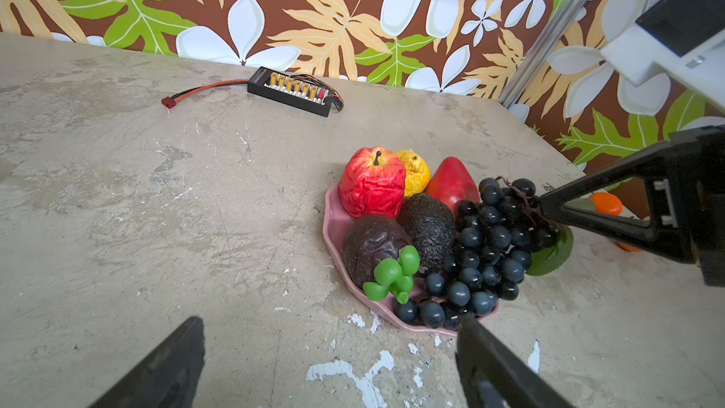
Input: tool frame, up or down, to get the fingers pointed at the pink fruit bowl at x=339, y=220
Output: down
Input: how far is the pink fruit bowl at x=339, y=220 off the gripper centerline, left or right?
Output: right by 0.9 cm
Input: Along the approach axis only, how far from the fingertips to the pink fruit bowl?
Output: approximately 17.9 cm
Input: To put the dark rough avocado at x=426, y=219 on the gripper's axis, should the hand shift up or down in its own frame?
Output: down
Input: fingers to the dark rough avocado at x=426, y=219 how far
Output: approximately 18.5 cm
